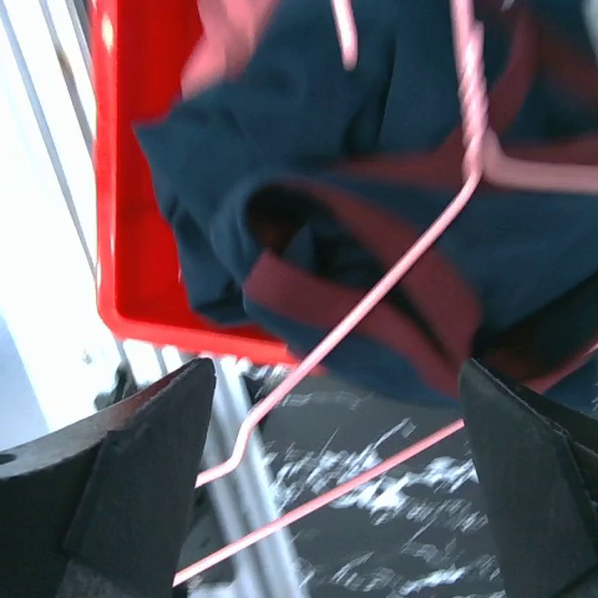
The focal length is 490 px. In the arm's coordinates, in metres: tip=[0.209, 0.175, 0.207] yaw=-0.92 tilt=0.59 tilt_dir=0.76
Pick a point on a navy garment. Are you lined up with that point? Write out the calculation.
Navy garment: at (304, 171)
Spot straight below the gripper: (343, 330)
Gap right in the image ~ -0.014 m
Gap up in the image ~ 0.057 m
Image right, in the arm's axes = (cos(yaw), sin(yaw)) = (cos(-0.92), sin(-0.92)) = (0.606, -0.796)
Image up, in the arm's axes = (-sin(yaw), cos(yaw)) = (0.796, 0.606)
Move = gap right * image right + gap up * image up = -0.014 * (0.606, -0.796) + 0.057 * (0.796, 0.606) = (0.037, 0.046) m
Target = tip + move = (0.209, 0.175) + (0.037, 0.046) = (0.246, 0.221) m
Distance to move = sqrt(0.037**2 + 0.046**2) = 0.059 m
Lined up (within 0.02 m)? 0.059 >= 0.02, so no
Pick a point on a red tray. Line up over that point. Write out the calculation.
Red tray: at (143, 37)
Spot straight below the gripper: (343, 330)
Gap right in the image ~ -0.116 m
Gap up in the image ~ 0.126 m
Image right, in the arm's axes = (cos(yaw), sin(yaw)) = (cos(-0.92), sin(-0.92)) = (0.606, -0.796)
Image up, in the arm's axes = (-sin(yaw), cos(yaw)) = (0.796, 0.606)
Move = gap right * image right + gap up * image up = -0.116 * (0.606, -0.796) + 0.126 * (0.796, 0.606) = (0.030, 0.169) m
Target = tip + move = (0.209, 0.175) + (0.030, 0.169) = (0.239, 0.344) m
Distance to move = sqrt(0.030**2 + 0.169**2) = 0.172 m
Lined up before moving (within 0.02 m)? 0.172 >= 0.02, so no
